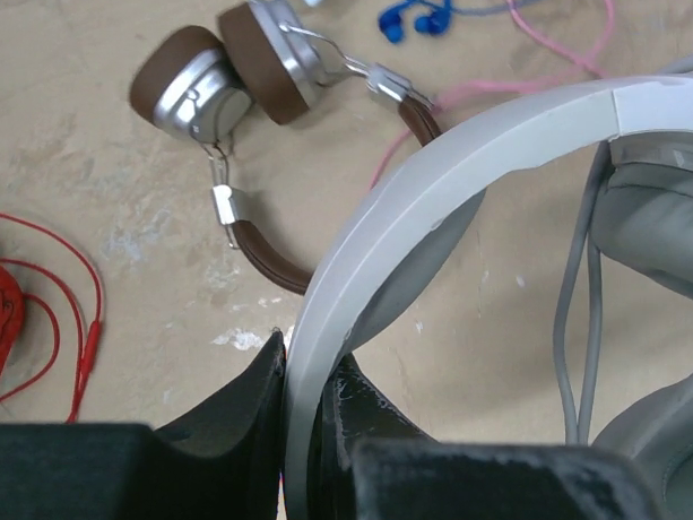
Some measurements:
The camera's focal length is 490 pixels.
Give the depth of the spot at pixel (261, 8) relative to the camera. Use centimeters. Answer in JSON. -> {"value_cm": 29.0}
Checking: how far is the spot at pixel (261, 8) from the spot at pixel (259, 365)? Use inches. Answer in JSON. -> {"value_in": 9.9}
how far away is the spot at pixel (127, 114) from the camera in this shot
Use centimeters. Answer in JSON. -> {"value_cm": 38.1}
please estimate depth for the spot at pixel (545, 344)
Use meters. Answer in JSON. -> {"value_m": 0.310}
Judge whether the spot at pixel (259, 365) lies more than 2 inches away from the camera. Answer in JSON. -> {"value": true}
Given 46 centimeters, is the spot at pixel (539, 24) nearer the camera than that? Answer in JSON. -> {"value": true}
